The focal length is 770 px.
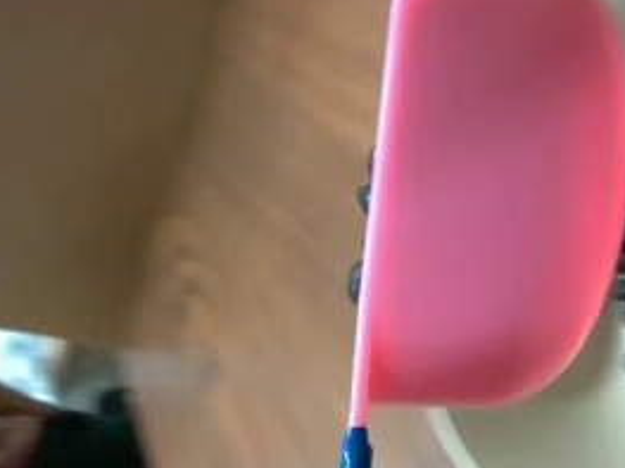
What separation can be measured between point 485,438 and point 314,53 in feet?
1.495

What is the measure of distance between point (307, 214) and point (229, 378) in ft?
0.580

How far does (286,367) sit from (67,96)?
0.474 metres

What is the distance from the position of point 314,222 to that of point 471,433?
14.12 inches

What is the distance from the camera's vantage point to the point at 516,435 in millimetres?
217

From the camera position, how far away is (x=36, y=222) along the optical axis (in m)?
0.922

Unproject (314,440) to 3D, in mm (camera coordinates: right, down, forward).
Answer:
(2, 137, 504)

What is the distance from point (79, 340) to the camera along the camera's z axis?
1002 mm

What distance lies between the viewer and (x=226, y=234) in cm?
73.2

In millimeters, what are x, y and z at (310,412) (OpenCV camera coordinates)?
(-1, 122, 519)

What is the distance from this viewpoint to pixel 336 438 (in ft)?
1.568

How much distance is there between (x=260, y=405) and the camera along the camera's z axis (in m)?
0.595

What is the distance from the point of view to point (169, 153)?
94.3 cm

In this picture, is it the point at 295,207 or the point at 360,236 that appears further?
the point at 295,207

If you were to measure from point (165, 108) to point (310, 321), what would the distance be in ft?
1.520

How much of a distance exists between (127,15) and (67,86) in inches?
4.01

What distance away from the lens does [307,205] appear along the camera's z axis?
57.9 cm

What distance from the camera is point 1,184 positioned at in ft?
2.928

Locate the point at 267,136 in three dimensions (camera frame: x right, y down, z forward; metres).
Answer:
(-0.037, -0.083, 0.681)
